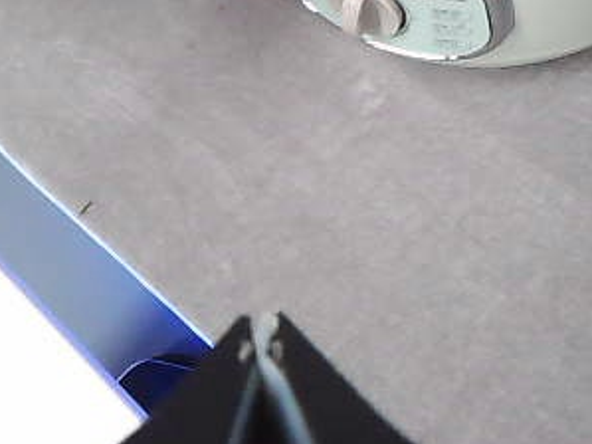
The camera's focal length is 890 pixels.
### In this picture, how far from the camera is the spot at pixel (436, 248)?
45.2cm.

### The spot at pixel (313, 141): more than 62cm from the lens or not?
No.

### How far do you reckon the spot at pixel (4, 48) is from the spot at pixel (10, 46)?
0.4cm.

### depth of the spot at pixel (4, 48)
54.0cm.

